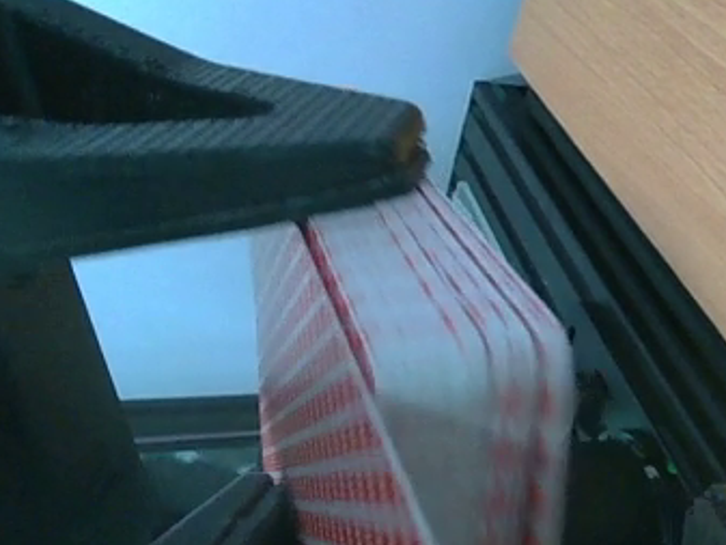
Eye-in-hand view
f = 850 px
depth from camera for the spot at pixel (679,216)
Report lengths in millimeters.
313 mm, roughly.
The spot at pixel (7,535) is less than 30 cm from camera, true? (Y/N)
Y
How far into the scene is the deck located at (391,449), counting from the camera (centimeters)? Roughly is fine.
It's about 6 cm away.
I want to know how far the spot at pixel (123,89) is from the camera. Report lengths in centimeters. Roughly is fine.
Approximately 11 cm.
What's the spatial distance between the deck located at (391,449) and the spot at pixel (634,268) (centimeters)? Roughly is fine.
~32 cm
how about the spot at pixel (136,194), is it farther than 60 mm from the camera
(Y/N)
Y
